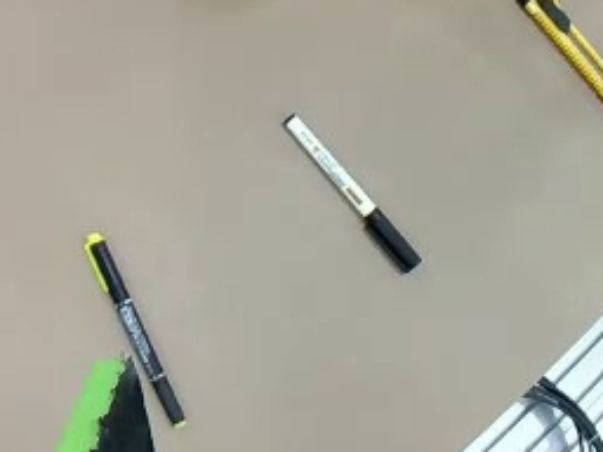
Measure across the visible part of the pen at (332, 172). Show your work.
True size ≈ 13.5 cm
Opposite edges: (288, 121), (414, 268)
Size in pixels = √((414 - 288)² + (268 - 121)²) = 194 px
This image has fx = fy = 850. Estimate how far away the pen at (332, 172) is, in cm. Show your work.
Depth = focal length × true size / size in pixels = 850 × 13.5 / 194 = 59.1 cm
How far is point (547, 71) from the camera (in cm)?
68.0
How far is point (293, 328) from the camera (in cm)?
55.6
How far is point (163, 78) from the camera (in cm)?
58.4
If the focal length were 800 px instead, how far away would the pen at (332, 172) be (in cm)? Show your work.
Depth = focal length × true size / size in pixels = 800 × 13.5 / 194 = 55.7 cm
